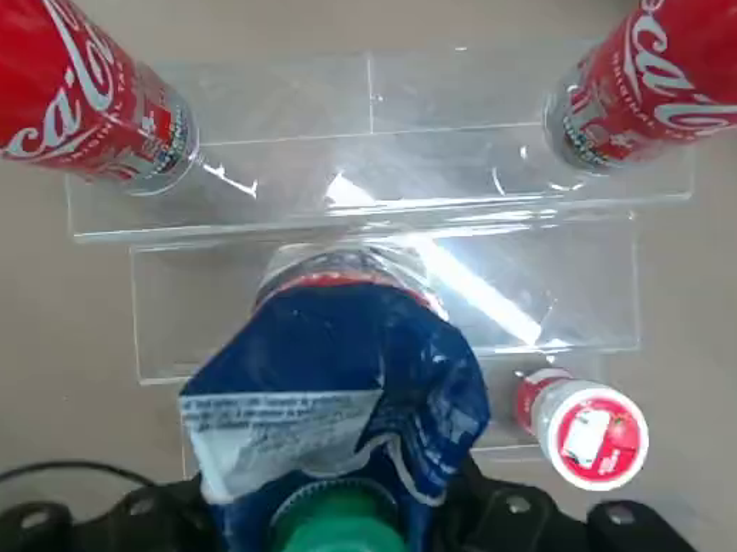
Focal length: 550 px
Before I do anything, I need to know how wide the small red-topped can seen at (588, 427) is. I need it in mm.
Something like 51 mm.
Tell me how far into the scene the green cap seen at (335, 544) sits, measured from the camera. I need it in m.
The depth is 0.094 m.
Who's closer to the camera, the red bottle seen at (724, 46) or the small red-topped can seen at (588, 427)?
The red bottle is the nearer one.
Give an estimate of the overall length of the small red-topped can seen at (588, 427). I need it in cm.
8.9 cm end to end.
